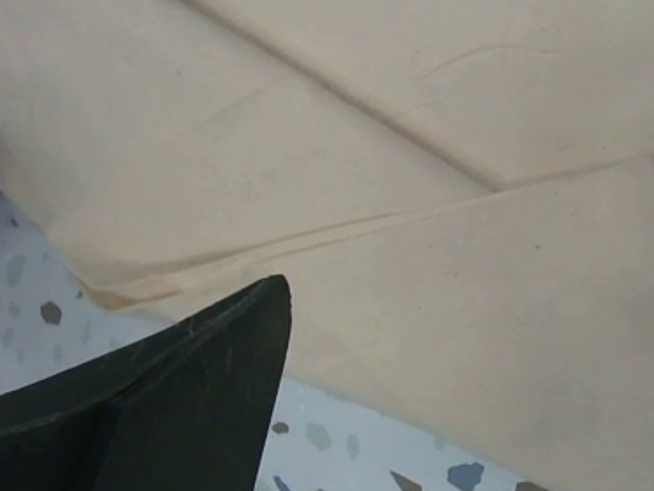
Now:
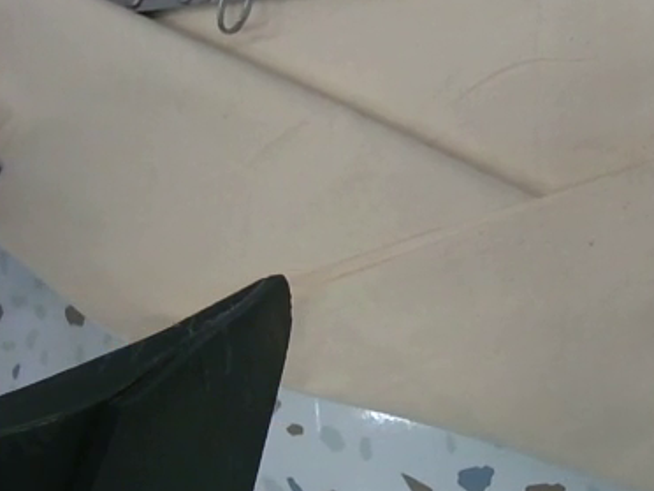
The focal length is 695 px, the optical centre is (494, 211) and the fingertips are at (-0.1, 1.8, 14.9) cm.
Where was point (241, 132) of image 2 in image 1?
[200, 93]
